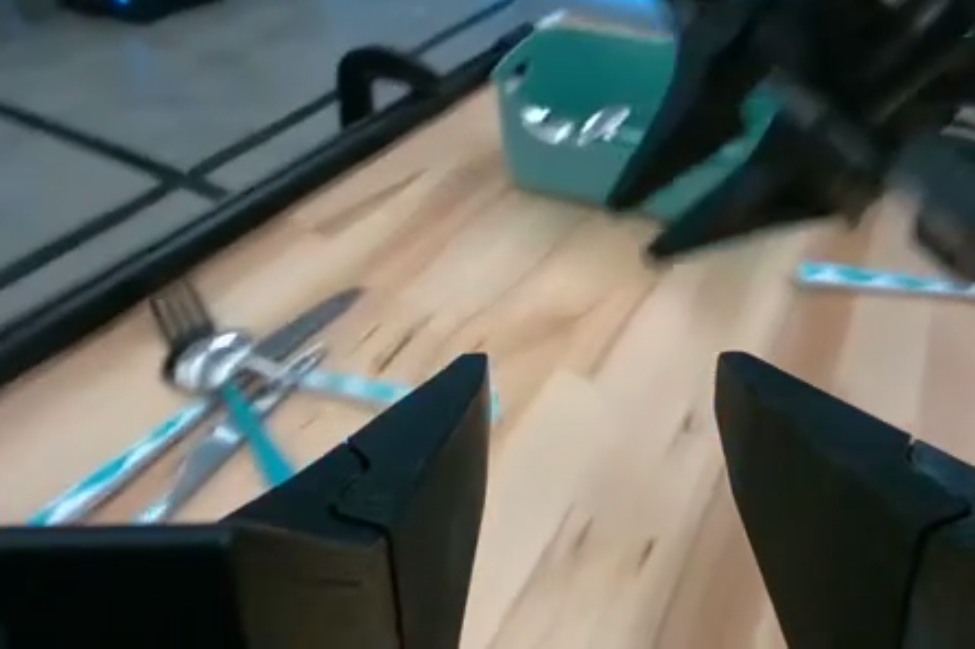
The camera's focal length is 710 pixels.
<question>Looking at this frame, how far are the fingertips from the knife @ (99, 486)?
1: 15.0 cm
2: 28.0 cm</question>
<answer>2</answer>
